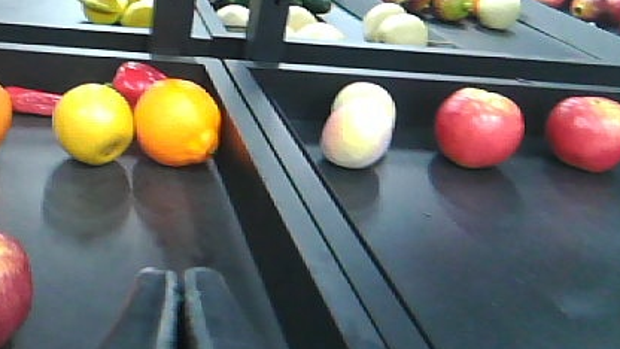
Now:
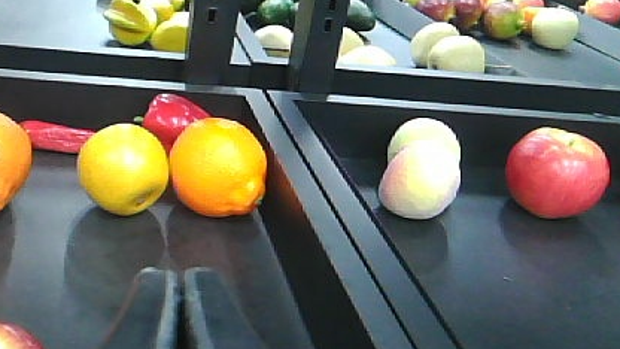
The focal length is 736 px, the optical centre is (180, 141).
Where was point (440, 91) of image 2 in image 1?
[379, 61]
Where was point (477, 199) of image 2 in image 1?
[410, 152]
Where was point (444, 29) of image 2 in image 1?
[392, 9]
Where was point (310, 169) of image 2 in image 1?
[260, 126]
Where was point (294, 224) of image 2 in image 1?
[241, 166]
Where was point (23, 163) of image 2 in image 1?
[4, 117]
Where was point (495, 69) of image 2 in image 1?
[436, 44]
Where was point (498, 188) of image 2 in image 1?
[429, 144]
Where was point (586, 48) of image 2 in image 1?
[528, 28]
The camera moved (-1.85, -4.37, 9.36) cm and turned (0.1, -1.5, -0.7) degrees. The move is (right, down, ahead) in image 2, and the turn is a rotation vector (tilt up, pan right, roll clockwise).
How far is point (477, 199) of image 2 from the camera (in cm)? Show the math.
In image 1: (410, 152)
Lens distortion: small
Without the rotation = (410, 152) rotated by (-0.1, 1.5, 0.7) degrees = (431, 156)
Shift in x = 431 - 477 = -46 px
Pixels from centre = 431 - 180 = 251 px
Depth = (focal length * move right - pixels from centre * move ahead) / shift = (736 * (-1.85) - 251 * 9.36) / (-46) = (-1361.6 - 2349.36) / (-46) = -3710.96 / (-46) = 80.7 cm
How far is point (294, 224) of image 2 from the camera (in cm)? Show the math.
In image 1: (241, 166)
Lens distortion: small
Without the rotation = (241, 166) rotated by (-0.1, 1.5, 0.7) degrees = (260, 168)
Shift in y = 168 - 224 = -56 px
Pixels from centre = 168 - 141 = 27 px
Depth = (focal length * move down - pixels from centre * move ahead) / shift = (736 * (-4.37) - 27 * 9.36) / (-56) = (-3216.32 - 252.72) / (-56) = -3469.04 / (-56) = 61.9 cm
